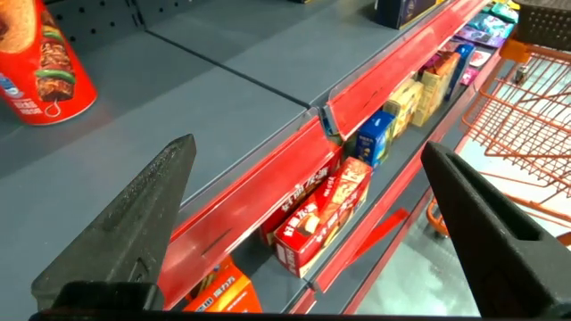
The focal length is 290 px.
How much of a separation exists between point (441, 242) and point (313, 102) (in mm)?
1036

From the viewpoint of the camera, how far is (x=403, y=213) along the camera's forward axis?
1.034 metres

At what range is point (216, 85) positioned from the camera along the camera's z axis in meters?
0.293

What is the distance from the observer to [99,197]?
0.695 ft

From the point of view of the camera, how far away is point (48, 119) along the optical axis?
25.9cm

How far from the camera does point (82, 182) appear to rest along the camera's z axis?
223 mm

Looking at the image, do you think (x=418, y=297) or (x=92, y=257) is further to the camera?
(x=418, y=297)

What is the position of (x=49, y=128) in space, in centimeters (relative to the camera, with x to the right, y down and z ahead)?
(-21.2, -3.4, 27.0)

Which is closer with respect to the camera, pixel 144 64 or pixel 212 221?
pixel 212 221

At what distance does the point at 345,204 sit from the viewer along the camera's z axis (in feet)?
1.895

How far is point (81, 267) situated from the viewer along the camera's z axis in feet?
0.229

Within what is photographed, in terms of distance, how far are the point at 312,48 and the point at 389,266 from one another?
2.988 feet

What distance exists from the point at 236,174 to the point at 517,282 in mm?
171

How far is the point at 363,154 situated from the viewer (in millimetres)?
689

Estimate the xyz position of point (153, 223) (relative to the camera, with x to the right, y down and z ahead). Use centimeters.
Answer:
(-3.9, 1.7, 9.1)

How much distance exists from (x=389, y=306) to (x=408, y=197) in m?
0.387

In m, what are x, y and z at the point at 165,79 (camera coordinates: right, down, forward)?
(-0.120, -0.088, 0.304)

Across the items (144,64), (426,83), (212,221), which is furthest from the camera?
(426,83)

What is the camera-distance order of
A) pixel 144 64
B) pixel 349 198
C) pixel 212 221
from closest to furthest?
pixel 212 221 < pixel 144 64 < pixel 349 198

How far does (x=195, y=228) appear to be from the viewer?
0.646 feet

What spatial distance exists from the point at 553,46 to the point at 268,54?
1.930ft

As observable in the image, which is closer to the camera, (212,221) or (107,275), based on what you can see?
(107,275)

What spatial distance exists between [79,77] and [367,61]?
270 mm
